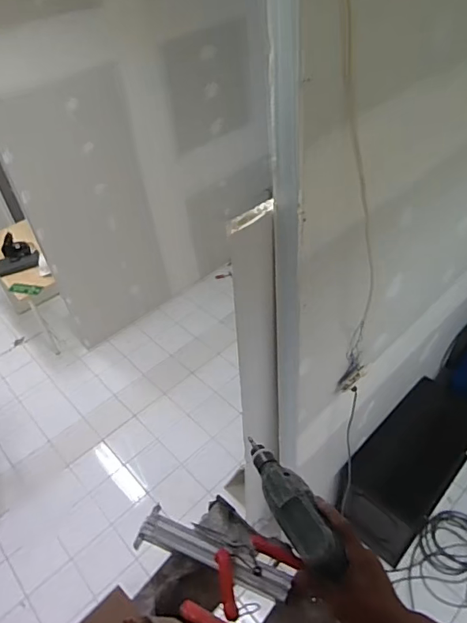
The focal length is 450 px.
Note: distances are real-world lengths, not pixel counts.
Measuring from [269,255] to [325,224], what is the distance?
20.0cm

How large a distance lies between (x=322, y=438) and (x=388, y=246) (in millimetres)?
912

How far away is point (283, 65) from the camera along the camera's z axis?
0.961 meters

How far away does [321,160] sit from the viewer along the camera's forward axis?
3.623ft

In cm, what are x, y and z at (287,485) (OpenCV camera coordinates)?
(7.4, 23.6, 61.2)

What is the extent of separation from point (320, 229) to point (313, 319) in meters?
0.344

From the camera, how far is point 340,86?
3.403ft

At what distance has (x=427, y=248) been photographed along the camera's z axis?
2.155m

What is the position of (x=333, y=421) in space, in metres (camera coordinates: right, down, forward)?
(0.445, 0.488, 2.006)

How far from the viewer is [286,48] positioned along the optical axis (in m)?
0.932

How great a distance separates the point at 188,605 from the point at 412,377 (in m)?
2.461

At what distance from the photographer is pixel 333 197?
1.181 m

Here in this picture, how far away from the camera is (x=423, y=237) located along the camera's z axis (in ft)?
6.894

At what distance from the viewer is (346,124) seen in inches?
43.29

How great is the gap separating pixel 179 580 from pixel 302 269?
2.893 ft

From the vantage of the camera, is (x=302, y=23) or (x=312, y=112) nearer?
(x=302, y=23)

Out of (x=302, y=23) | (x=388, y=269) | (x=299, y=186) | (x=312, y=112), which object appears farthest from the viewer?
(x=388, y=269)

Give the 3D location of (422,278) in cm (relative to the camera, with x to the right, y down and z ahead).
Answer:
(92.6, -16.0, 221.4)

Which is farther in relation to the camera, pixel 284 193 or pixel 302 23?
pixel 284 193

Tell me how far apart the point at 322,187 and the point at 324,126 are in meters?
0.145

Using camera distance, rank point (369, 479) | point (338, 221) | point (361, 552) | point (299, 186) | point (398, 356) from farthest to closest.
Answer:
1. point (369, 479)
2. point (398, 356)
3. point (338, 221)
4. point (299, 186)
5. point (361, 552)

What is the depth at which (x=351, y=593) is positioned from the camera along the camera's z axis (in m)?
0.537

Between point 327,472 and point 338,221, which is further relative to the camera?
point 327,472
